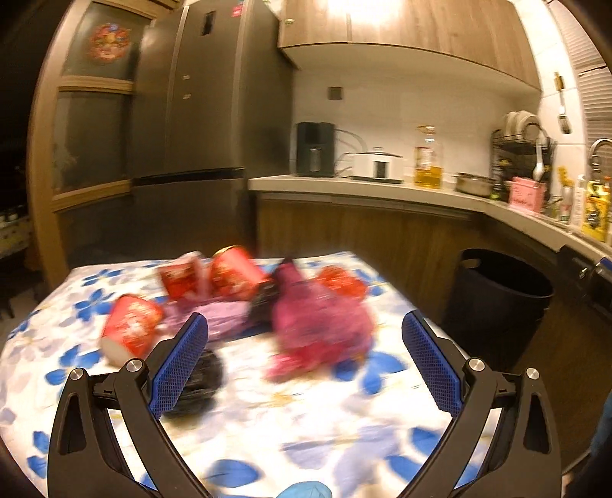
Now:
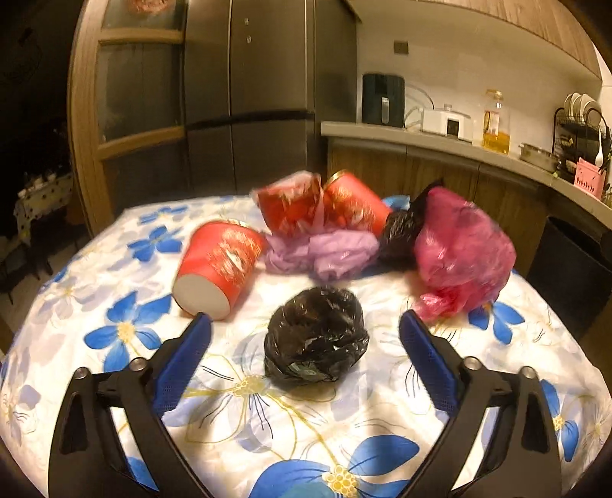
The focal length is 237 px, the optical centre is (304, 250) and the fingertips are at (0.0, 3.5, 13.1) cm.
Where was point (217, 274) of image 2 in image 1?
[122, 337]
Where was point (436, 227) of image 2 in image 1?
[286, 298]
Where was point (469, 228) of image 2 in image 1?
[308, 299]
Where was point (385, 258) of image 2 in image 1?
[265, 320]
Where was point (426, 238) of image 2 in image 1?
[279, 308]
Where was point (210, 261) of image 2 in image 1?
[119, 328]
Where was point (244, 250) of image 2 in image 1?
[144, 319]
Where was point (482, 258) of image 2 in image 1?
[325, 324]
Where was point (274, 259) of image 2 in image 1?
[171, 324]
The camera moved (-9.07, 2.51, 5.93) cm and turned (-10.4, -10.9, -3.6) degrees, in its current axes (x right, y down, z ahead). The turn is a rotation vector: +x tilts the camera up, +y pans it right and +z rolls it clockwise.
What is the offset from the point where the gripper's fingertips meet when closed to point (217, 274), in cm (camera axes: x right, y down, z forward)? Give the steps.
Same point in image 1: (122, 337)
Lens distortion: too large to triangulate
Depth by eye ~ 16.6 cm
Right of the camera ~ -6.5 cm
Down from the camera ~ 1.7 cm
From the fingertips = (right, down, depth) - fingertips = (-6.5, 1.7, 16.6) - (0.0, 3.5, 13.1) = (-6.5, -1.8, 3.5) cm
Would the fingertips close on that exact spot? no
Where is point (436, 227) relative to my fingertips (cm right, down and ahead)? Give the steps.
Same point in image 1: (286, 298)
Lens distortion: too large to triangulate
Depth by eye ~ 18.7 cm
Right of the camera ~ 11.7 cm
Down from the camera ~ -2.0 cm
From the fingertips = (right, down, depth) - fingertips = (11.7, -2.0, 18.7) - (0.0, 3.5, 13.1) = (11.7, -5.5, 5.6) cm
Would the fingertips close on that exact spot? no
